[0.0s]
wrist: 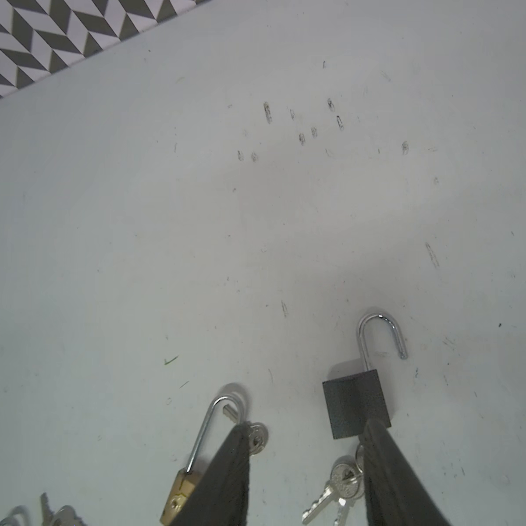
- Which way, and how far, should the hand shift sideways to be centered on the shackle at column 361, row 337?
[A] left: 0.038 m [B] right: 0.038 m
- [B] right: 0.038 m
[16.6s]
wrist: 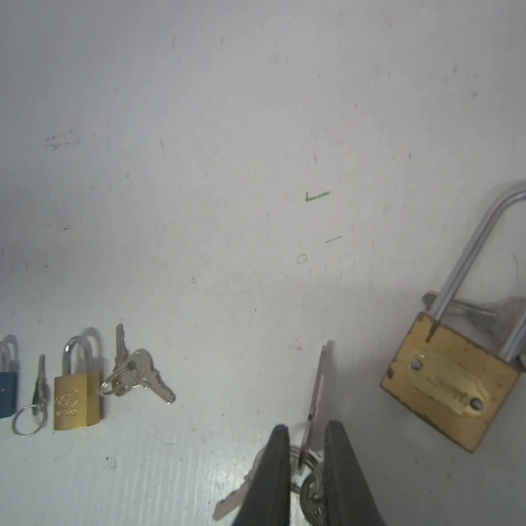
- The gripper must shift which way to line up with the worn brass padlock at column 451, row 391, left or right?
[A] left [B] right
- [B] right
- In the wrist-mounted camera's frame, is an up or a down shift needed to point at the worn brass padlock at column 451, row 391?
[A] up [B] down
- [A] up
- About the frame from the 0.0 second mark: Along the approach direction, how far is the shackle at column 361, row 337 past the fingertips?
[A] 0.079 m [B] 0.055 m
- [A] 0.079 m
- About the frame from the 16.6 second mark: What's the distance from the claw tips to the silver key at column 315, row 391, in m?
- 0.020 m
